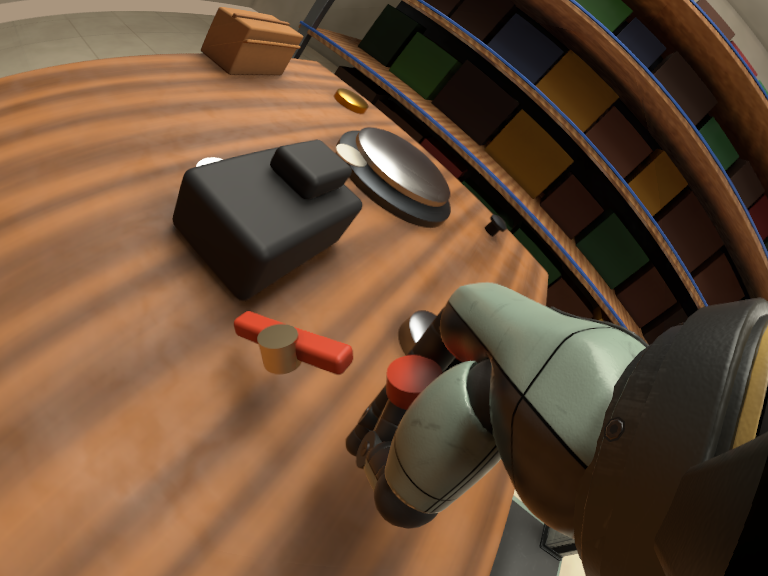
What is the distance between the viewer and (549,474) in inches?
2.14

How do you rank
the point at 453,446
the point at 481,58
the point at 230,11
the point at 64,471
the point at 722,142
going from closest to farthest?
1. the point at 453,446
2. the point at 64,471
3. the point at 230,11
4. the point at 722,142
5. the point at 481,58

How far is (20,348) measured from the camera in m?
0.121

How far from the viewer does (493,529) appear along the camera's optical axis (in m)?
0.234

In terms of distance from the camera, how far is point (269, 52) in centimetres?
43.6

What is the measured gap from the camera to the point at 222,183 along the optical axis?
211mm

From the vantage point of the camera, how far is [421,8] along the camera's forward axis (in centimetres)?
136.0

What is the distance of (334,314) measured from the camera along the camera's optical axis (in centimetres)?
28.0

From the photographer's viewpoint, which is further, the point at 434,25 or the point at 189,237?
the point at 434,25

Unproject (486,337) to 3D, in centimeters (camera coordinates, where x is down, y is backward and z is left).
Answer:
(1.4, -9.4, -2.8)

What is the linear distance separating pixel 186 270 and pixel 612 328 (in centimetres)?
24.3

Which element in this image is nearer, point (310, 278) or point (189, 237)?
point (189, 237)

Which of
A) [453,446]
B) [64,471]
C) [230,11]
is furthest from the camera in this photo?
[230,11]

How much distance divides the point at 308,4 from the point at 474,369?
4.613 meters

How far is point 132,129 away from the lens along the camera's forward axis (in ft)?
0.843

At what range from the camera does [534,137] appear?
175.5cm

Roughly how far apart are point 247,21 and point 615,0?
6.663 ft

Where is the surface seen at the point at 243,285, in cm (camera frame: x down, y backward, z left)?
(-0.2, -21.9, 9.1)

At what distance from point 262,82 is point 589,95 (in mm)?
1809

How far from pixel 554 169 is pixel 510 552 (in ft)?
6.051

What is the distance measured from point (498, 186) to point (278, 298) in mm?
1594

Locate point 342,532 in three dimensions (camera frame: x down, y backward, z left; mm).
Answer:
(145, -177, 25)

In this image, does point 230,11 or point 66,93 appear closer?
point 66,93
